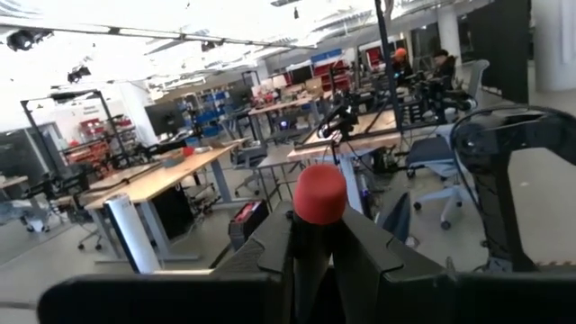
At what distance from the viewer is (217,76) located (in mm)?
5377

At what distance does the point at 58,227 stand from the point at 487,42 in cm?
783.8

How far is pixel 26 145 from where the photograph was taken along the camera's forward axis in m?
3.618

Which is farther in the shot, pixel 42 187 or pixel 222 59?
pixel 222 59

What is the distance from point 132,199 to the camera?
2412mm

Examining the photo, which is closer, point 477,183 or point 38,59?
point 477,183

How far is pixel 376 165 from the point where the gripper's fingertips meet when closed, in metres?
3.436

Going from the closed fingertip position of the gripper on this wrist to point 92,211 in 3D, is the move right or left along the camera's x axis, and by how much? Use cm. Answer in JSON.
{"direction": "left", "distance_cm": 201.1}

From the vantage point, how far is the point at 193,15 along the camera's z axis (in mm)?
4228

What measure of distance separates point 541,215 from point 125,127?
5005 mm

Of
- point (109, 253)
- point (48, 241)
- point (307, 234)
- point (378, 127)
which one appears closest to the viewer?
point (307, 234)

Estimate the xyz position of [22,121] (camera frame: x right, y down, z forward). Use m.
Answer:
(-3.446, -0.558, 3.713)

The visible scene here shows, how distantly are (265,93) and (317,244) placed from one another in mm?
5631

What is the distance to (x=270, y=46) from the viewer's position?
17.477 feet

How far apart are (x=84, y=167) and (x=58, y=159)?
2.220ft

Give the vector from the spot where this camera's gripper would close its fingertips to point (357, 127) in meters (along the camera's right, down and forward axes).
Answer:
(0.511, -0.303, 2.130)

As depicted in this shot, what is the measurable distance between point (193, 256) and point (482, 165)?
3.131 m

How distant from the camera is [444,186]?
2.827m

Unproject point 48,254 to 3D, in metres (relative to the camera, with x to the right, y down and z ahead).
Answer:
(-3.498, 1.301, 4.174)

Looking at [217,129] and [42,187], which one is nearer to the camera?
[42,187]

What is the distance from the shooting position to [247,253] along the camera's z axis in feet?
0.217

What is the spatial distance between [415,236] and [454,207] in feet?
1.618

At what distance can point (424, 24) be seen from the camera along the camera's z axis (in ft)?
15.552

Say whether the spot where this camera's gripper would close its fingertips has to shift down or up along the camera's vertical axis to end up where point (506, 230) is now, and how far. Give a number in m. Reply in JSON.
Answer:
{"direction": "down", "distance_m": 0.084}

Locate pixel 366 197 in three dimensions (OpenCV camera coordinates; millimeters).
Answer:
(678, 292, 2576)

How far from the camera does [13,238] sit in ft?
16.160

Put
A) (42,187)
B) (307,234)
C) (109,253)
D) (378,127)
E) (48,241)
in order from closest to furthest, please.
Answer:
1. (307,234)
2. (378,127)
3. (42,187)
4. (109,253)
5. (48,241)
